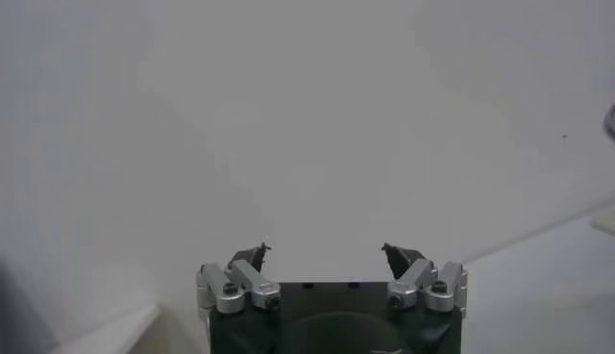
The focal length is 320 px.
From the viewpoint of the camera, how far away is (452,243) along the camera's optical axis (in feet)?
1.667

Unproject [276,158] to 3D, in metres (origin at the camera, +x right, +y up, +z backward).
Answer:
(-0.048, 0.029, -0.464)

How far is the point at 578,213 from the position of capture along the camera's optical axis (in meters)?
0.499

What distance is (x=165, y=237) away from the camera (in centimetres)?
47.9

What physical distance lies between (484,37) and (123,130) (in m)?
0.501

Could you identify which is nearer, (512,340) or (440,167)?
(512,340)

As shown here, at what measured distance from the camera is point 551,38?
42.0 cm

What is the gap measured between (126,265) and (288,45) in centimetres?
41.2

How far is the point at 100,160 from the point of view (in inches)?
17.21

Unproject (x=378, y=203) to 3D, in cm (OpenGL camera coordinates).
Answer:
(10.7, -3.9, -49.0)

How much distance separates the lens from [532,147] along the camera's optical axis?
0.468 metres

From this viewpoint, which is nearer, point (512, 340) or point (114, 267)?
point (512, 340)

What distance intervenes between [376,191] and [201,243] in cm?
28.0

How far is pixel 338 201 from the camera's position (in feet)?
1.600

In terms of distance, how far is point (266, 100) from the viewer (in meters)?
0.432

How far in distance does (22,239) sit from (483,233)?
70.4cm

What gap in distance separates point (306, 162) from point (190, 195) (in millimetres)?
176

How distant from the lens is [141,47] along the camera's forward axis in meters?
0.399

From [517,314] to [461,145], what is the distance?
0.230m

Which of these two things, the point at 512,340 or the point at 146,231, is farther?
the point at 146,231

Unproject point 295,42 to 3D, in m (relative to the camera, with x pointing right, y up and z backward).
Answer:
(-0.018, 0.176, -0.409)
